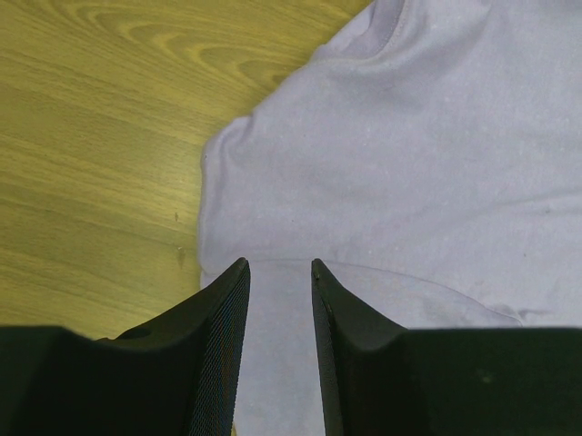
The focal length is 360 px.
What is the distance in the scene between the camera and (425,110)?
248 mm

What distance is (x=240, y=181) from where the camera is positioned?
0.232 metres

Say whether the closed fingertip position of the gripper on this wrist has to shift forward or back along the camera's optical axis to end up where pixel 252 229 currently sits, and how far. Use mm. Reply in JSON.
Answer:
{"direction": "forward", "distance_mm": 84}

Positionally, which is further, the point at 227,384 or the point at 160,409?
the point at 227,384

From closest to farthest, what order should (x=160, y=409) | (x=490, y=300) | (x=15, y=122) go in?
(x=160, y=409) < (x=15, y=122) < (x=490, y=300)

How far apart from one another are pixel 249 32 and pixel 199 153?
3.44 inches

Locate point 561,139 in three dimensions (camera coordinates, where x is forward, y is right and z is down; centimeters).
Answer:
(26.0, 19.8, -6.1)

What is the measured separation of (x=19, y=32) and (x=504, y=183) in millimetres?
334

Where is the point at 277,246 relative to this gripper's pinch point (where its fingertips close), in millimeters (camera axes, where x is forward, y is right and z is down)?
(87, -4, -3)

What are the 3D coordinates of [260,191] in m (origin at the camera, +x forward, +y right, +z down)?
(0.234, -0.021, -0.020)

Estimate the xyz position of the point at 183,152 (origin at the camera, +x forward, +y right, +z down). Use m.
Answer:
(0.228, -0.071, -0.045)

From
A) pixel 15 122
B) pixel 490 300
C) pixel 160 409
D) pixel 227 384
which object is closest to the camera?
pixel 160 409

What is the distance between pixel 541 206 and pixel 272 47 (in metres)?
0.223

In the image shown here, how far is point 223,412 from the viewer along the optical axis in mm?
96

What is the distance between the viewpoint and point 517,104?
25.7 cm

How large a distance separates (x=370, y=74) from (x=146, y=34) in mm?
149

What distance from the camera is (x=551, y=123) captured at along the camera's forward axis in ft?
0.852

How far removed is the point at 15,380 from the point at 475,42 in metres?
0.306

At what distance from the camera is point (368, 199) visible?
0.243 m

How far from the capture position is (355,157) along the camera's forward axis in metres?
0.242

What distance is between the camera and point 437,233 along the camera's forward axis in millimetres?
249

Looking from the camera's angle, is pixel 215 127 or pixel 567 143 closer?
pixel 215 127

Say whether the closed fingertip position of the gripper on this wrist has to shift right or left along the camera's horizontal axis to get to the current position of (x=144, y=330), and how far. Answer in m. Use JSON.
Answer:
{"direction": "left", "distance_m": 0.026}

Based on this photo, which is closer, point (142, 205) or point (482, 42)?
point (142, 205)

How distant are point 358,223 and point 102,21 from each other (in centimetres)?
21.0

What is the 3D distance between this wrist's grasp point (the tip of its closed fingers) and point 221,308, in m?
0.058

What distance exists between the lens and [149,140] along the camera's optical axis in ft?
0.740
